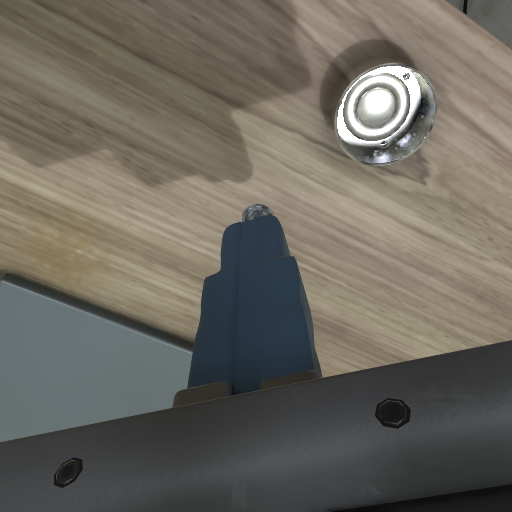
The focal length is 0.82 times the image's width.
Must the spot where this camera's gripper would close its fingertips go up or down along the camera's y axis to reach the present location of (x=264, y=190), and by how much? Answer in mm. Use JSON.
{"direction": "up", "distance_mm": 24}

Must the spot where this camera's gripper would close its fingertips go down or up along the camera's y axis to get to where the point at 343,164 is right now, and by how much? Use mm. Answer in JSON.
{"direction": "up", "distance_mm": 35}

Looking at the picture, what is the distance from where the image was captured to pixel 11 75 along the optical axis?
0.164 meters

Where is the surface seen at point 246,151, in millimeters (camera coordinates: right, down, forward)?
(-4, -44, 181)

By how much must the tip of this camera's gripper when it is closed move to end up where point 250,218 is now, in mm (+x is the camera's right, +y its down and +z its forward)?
(-3, -10, 13)

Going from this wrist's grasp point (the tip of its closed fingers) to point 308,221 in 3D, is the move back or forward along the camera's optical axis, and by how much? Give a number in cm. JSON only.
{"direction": "forward", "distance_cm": 4.5}

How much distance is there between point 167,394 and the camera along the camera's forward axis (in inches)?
9.99

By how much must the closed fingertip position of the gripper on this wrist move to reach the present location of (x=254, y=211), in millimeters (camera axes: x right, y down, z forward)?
(-1, -12, 11)

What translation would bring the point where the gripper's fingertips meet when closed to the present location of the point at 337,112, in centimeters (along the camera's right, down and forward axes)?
(3.0, -4.8, 0.3)

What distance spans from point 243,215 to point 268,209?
0.033ft

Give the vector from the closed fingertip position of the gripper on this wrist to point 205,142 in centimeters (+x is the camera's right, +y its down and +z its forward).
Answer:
(-2.2, -4.3, 2.4)

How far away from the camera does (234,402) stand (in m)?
0.069

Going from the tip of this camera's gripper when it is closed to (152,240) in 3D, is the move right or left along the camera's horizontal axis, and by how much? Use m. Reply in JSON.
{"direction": "left", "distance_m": 0.050}

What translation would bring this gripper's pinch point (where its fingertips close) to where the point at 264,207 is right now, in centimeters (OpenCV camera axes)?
(0.3, -1.4, 1.0)

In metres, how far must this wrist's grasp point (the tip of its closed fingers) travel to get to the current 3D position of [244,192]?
0.044

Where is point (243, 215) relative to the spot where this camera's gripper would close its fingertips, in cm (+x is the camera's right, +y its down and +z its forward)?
(-0.5, -1.1, 1.2)

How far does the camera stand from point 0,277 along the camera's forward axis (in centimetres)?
21.6

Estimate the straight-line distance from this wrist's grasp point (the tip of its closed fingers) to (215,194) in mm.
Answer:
47
